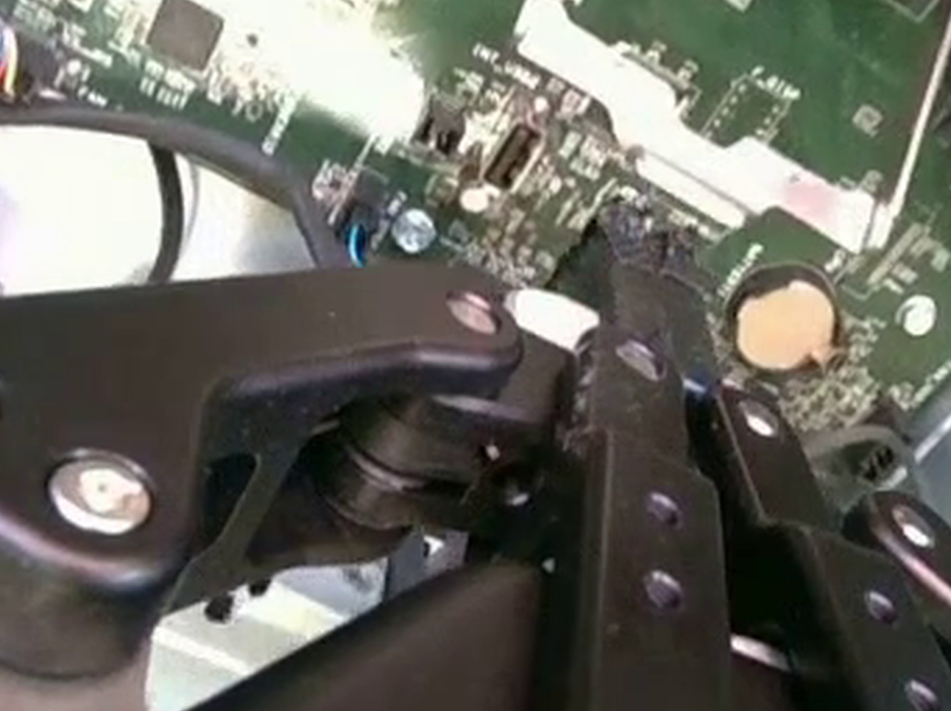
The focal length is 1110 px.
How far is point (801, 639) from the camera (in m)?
0.09
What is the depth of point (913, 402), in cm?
23.3
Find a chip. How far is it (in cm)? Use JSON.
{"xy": [182, 34], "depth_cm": 19.0}
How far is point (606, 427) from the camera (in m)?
0.11
